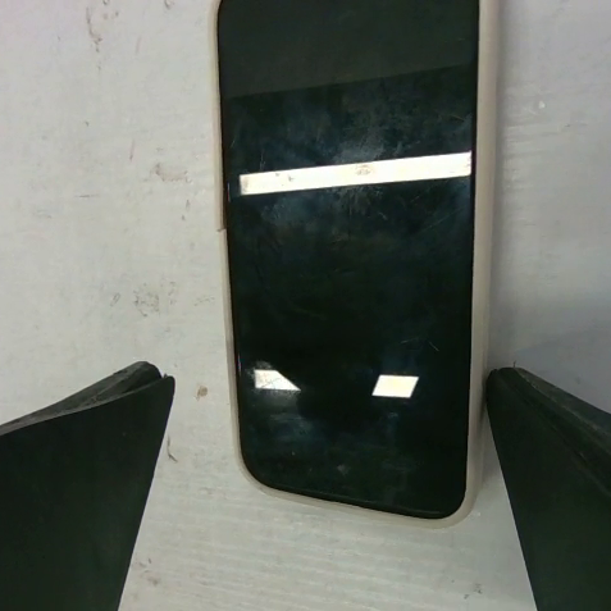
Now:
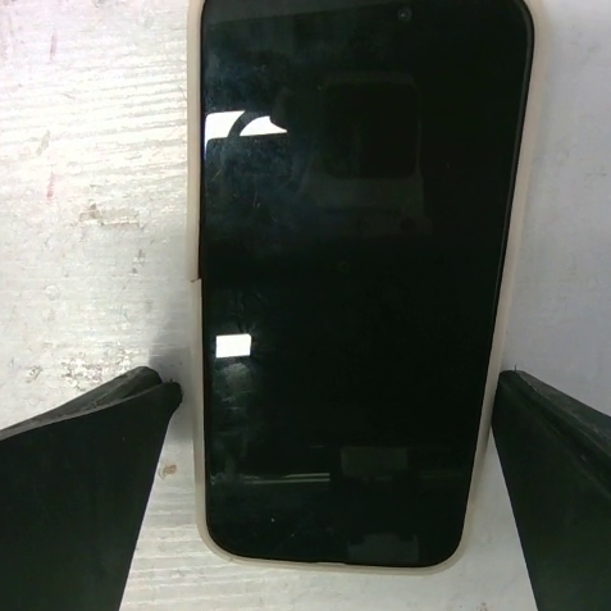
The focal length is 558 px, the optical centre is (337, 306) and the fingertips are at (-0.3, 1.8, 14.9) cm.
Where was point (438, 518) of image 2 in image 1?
[439, 469]
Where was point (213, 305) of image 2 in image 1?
[235, 251]
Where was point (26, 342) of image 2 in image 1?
[111, 272]
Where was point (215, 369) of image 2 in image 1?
[241, 307]
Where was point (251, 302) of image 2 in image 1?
[266, 251]
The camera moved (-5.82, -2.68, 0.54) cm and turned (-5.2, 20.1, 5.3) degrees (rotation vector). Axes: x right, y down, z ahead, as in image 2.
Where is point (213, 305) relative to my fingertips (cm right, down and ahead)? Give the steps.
Match in image 1: (235, 251)
Lens distortion: small
With the camera's turn undone = (235, 251) rotated by (5.2, -20.1, -5.3) degrees = (-3, 208)
Parallax in x = -3 - 213 = -216 px
Pixels from centre = -3 - 337 = -340 px
Depth = (focal length * move right - pixels from centre * move ahead) / parallax = (558 * (-5.82) - (-340) * 0.54) / (-216) = (-3247.56 - (-183.6)) / (-216) = -3063.96 / (-216) = 14.2 cm
Right of the camera = (x - centre x) * depth / focal length = (213 - 337) * 14.2 / 558 = -3.2 cm
Down from the camera = (y - centre y) * depth / focal length = (305 - 306) * 14.2 / 558 = 0.0 cm
From the fingertips = (right, down, depth) - fingertips = (-3.2, 0.0, 14.2) - (-0.3, 1.8, 14.9) = (-2.9, -1.8, -0.7) cm
Is that point where the fingertips would close? maybe
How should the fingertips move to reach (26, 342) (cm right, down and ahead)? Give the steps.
Match in image 1: (111, 272)
Lens distortion: small
With the camera's turn undone = (111, 272) rotated by (5.2, -20.1, -5.3) degrees = (-178, 243)
Parallax in x = -178 - 26 = -204 px
Pixels from centre = -178 - 337 = -515 px
Depth = (focal length * move right - pixels from centre * move ahead) / parallax = (558 * (-5.82) - (-515) * 0.54) / (-204) = (-3247.56 - (-278.1)) / (-204) = -2969.46 / (-204) = 14.6 cm
Right of the camera = (x - centre x) * depth / focal length = (26 - 337) * 14.6 / 558 = -8.1 cm
Down from the camera = (y - centre y) * depth / focal length = (342 - 306) * 14.6 / 558 = 0.9 cm
From the fingertips = (right, down, depth) - fingertips = (-8.1, 0.9, 14.6) - (-0.3, 1.8, 14.9) = (-7.8, -0.9, -0.3) cm
Is that point where the fingertips would close? no
